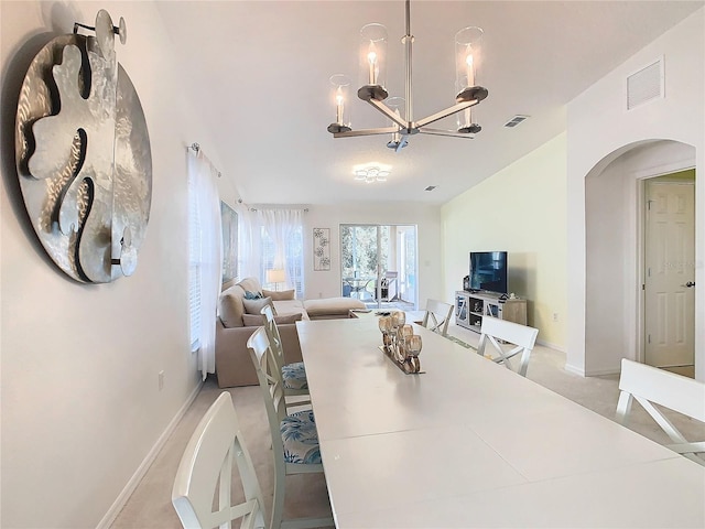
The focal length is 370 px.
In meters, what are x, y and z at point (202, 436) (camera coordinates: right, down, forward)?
(-0.30, 0.34, 0.73)

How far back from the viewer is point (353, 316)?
5039 millimetres

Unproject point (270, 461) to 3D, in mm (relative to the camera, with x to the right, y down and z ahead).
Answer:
(-492, 1178, 2191)

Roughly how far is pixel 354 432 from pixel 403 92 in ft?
10.5

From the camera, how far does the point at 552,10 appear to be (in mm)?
2506

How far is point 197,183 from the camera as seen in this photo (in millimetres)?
3393

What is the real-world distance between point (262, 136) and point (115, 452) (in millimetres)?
3568

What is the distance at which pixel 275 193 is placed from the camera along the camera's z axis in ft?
22.4

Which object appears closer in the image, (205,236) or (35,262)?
(35,262)

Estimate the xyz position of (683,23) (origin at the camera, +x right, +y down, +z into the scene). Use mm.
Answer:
(2364, -1719, 2613)

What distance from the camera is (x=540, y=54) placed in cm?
300

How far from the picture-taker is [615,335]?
379 cm

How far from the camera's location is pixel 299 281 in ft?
25.3

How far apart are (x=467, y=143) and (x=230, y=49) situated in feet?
10.5

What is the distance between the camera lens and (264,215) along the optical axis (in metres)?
7.62

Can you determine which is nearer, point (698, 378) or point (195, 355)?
point (698, 378)

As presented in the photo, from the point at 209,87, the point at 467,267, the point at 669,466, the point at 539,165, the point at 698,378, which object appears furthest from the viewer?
the point at 467,267

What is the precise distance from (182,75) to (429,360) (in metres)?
3.06

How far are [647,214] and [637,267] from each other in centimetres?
56

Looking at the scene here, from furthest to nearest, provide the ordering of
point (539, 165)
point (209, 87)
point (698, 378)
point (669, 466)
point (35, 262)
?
point (539, 165), point (209, 87), point (698, 378), point (35, 262), point (669, 466)

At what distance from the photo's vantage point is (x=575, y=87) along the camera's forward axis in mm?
3531

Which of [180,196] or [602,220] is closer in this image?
[180,196]

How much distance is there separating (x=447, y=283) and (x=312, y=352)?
6.28 m
